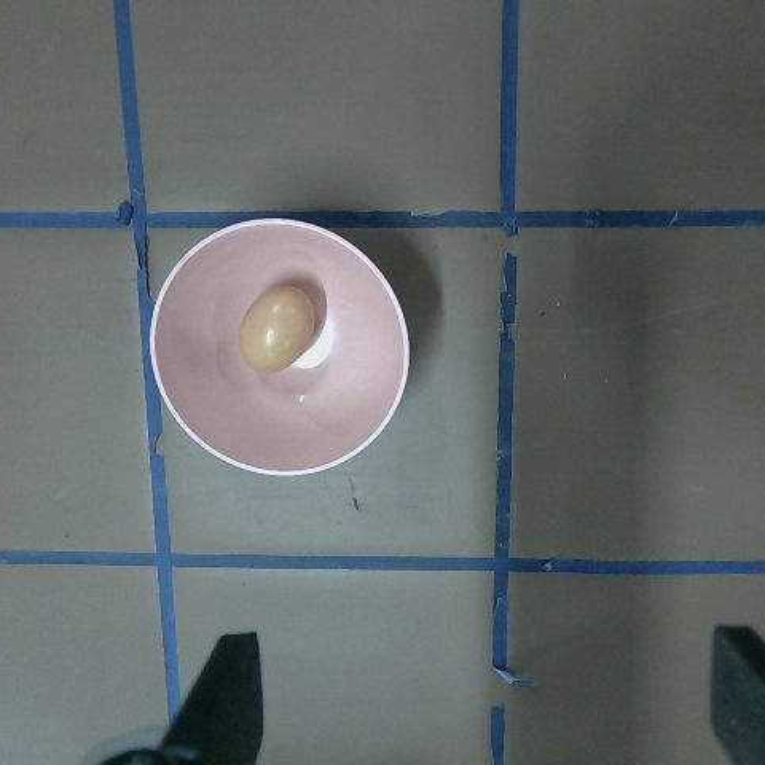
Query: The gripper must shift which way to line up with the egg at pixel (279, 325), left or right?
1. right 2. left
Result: 2
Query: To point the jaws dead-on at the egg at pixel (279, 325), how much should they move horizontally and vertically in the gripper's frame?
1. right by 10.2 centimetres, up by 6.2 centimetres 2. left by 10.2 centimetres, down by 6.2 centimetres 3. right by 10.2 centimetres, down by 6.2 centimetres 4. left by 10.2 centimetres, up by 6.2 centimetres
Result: 4
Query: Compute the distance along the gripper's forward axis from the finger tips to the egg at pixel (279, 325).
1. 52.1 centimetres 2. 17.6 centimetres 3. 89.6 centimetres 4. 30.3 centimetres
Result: 4
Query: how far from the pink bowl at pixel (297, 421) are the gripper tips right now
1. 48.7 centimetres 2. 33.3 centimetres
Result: 2
